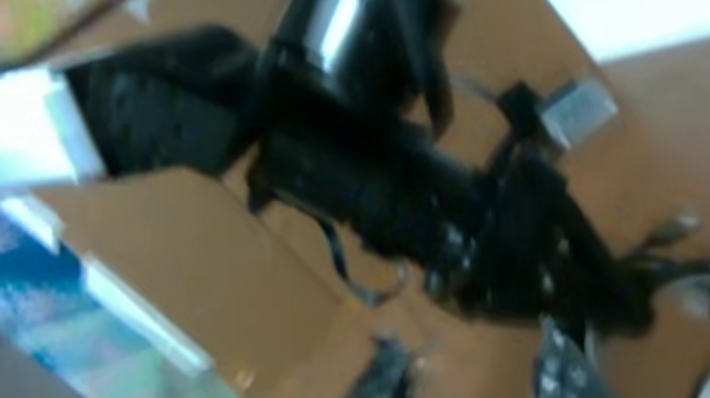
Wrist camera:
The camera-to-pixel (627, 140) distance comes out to 720 mm.
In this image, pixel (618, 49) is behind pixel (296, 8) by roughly 695 mm.
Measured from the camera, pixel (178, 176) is 987 mm away.
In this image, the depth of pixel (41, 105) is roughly 284 mm.
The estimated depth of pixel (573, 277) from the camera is 281 mm.
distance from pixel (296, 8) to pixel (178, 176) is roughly 750 mm
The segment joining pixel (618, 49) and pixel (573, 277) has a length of 816 mm.
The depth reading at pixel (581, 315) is 280 mm.
